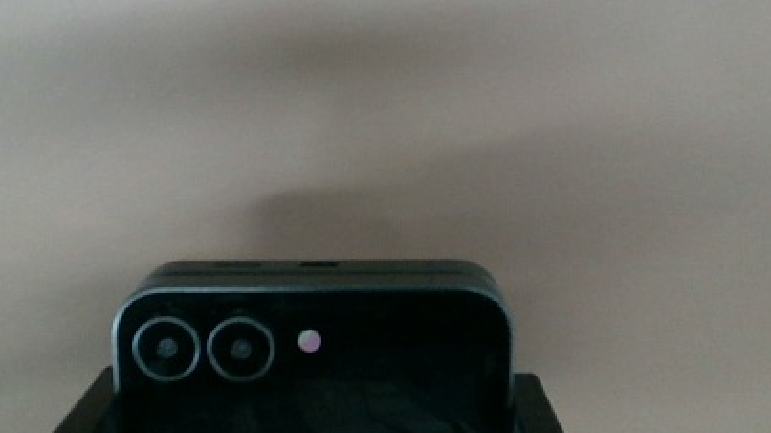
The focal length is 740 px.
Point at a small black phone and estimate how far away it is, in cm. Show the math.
Pixel: (316, 407)
Endpoints: (121, 414), (509, 414)
Apparent size = 509 − 121 = 388 px
Real size ≈ 7.3 cm
Depth = focal length × real size / apparent size = 740 × 7.3 / 388 = 13.9 cm
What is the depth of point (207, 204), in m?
0.212
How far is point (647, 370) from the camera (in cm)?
23.2
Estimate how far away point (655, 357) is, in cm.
23.1
